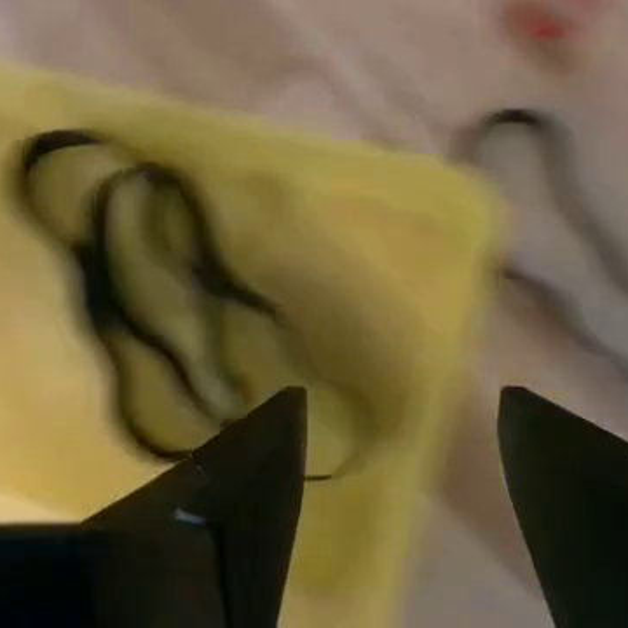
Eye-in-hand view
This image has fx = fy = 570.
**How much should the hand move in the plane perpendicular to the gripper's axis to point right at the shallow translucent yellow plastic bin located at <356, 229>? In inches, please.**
The gripper is lined up with the shallow translucent yellow plastic bin located at <356, 229> once it moves 0.5 inches to the left and 0.5 inches up.

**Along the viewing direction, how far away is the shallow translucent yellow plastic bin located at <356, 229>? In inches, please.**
The shallow translucent yellow plastic bin located at <356, 229> has a depth from the camera of 8.9 inches.

